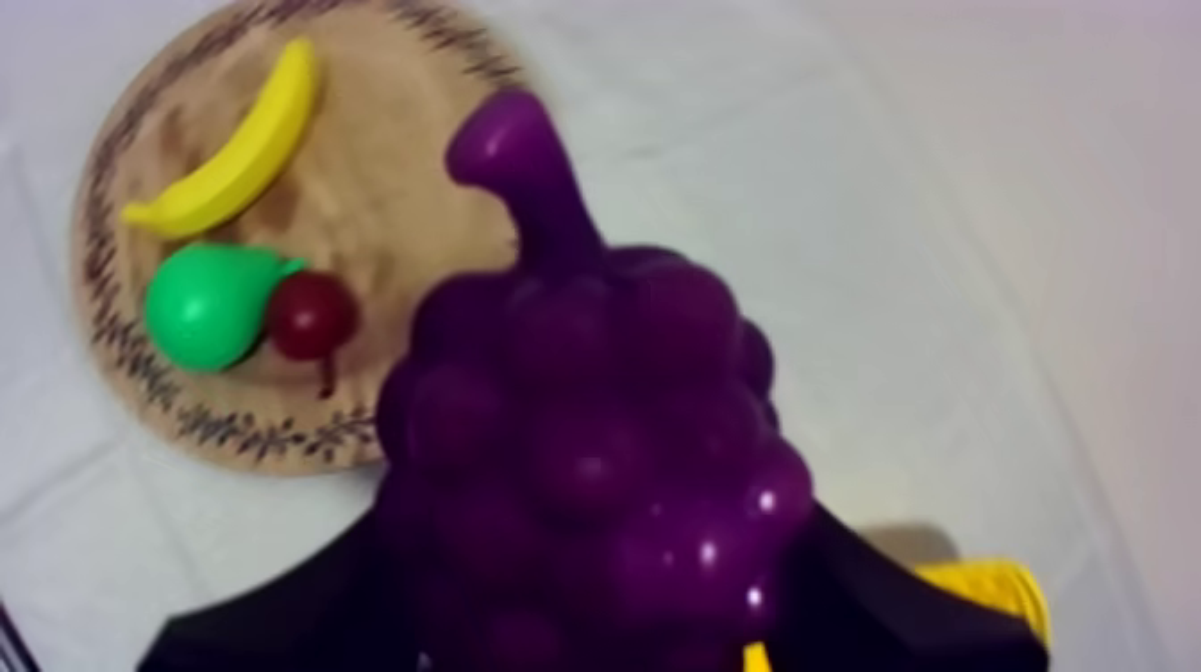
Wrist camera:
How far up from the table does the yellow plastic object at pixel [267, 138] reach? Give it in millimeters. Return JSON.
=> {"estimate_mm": 31}
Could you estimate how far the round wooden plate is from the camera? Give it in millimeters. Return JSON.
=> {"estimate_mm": 367}
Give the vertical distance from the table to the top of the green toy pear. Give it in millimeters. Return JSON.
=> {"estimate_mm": 56}
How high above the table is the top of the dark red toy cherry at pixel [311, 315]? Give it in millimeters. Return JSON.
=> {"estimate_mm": 43}
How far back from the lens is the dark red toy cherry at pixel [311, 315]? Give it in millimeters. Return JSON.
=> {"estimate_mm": 312}
